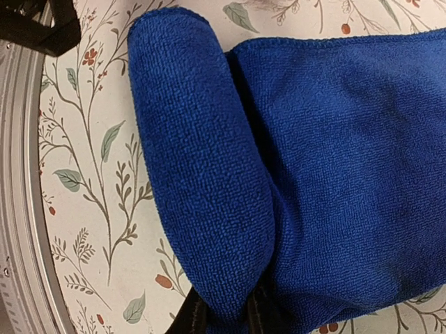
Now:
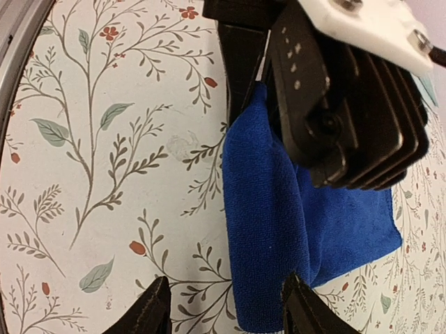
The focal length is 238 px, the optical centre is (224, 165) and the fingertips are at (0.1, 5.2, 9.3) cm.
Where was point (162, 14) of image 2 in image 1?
[133, 6]
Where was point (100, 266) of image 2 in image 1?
[135, 300]
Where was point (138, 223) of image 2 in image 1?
[158, 255]
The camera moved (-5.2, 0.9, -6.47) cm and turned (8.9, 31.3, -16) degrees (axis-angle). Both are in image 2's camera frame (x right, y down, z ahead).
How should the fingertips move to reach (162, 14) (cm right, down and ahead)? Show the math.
In image 1: (133, 6)
Lens distortion: large, but it has little effect on this depth
Corrected for the turn = (133, 6) rotated by (-8.9, -31.3, 16) degrees = (17, -36)
Parallax in x = 17 - 162 = -145 px
Pixels from centre = 17 - 224 = -207 px
Depth = (focal length · move right - pixels from centre · move ahead) / parallax = (238 · (-5.2) - (-207) · (-6.47)) / (-145) = (-1237.6 - 1339.29) / (-145) = -2576.89 / (-145) = 17.8 cm
Right of the camera ≈ -5.5 cm
Down from the camera ≈ -13.4 cm
Offset = (right, down, depth) - fingertips = (-5.5, -13.4, 17.8) - (0.1, 5.2, 9.3) = (-5.6, -18.6, 8.5) cm
Between the fingers? no
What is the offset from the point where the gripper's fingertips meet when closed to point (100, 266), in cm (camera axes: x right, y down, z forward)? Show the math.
In image 1: (135, 300)
Lens distortion: large, but it has little effect on this depth
Corrected for the turn = (135, 300) rotated by (-8.9, -31.3, 16) degrees = (-203, 386)
Parallax in x = -203 - 100 = -303 px
Pixels from centre = -203 - 224 = -427 px
Depth = (focal length · move right - pixels from centre · move ahead) / parallax = (238 · (-5.2) - (-427) · (-6.47)) / (-303) = (-1237.6 - 2762.69) / (-303) = -4000.29 / (-303) = 13.2 cm
Right of the camera ≈ -8.1 cm
Down from the camera ≈ 6.7 cm
Offset = (right, down, depth) - fingertips = (-8.1, 6.7, 13.2) - (0.1, 5.2, 9.3) = (-8.2, 1.5, 3.9) cm
Between the fingers? no
